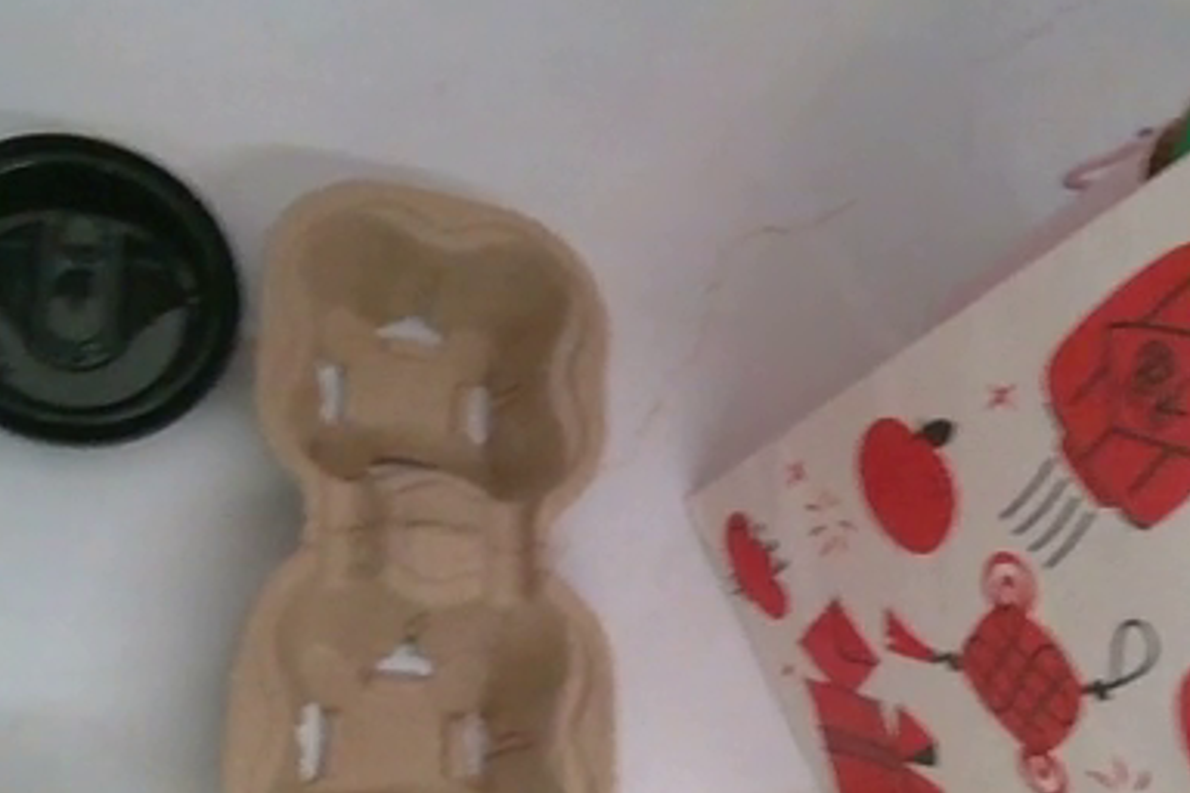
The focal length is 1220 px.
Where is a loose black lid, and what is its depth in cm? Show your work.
Location: (69, 286)
Opposite edges: (20, 431), (115, 145)
Size in the image = sqrt((115 - 20)^2 + (431 - 145)^2) = 301 px
Physical size: about 8.7 cm
Depth = focal length * physical size / size in the image = 1220 * 8.7 / 301 = 35.3 cm
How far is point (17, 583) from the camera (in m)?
0.33
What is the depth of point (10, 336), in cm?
34.3
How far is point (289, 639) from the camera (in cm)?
32.8
